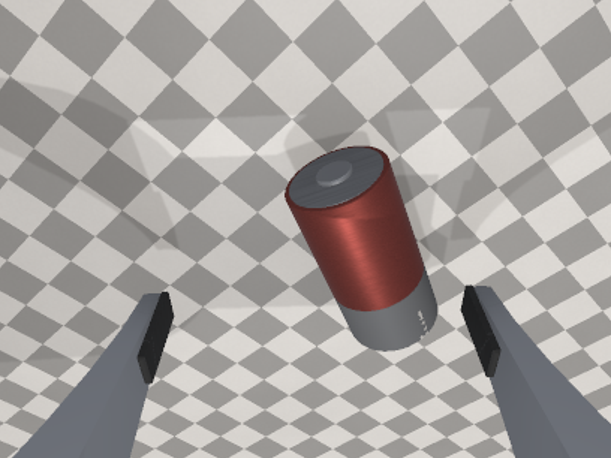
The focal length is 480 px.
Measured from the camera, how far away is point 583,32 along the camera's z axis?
0.342 ft

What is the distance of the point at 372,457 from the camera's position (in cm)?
21.0

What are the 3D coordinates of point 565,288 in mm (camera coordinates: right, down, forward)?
(82, 19, 151)

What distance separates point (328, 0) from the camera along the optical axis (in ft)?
0.328

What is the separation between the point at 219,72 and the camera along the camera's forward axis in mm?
109

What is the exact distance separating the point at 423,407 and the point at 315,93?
0.135 metres

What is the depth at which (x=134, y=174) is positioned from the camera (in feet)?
0.410

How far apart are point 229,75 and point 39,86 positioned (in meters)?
0.045

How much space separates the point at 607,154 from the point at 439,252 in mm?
51

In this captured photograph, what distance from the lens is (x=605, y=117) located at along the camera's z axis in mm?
117

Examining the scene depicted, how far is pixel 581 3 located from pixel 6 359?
20.2 centimetres

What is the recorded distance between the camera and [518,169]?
0.125m

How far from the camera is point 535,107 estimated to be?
0.377 ft

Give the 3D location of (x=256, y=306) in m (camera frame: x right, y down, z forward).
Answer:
(-0.016, 0.025, 0.155)

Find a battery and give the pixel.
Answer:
(364, 246)
